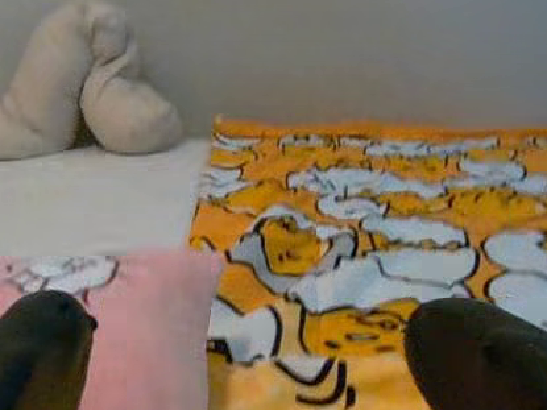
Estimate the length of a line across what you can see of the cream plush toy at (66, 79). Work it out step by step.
Physical size: about 28.1 cm
Edges: (63, 5), (69, 146)
Apparent size = sqrt((69 - 63)^2 + (146 - 5)^2) = 141 px
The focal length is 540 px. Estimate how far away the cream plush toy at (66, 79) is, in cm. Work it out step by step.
Distance = focal length * physical size / apparent size = 540 * 28.1 / 141 = 107.6 cm
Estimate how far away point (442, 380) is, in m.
0.09
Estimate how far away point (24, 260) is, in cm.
33.0
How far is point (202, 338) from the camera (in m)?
0.30
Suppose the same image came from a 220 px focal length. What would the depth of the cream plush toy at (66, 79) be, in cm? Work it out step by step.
Distance = focal length * physical size / apparent size = 220 * 28.1 / 141 = 43.8 cm
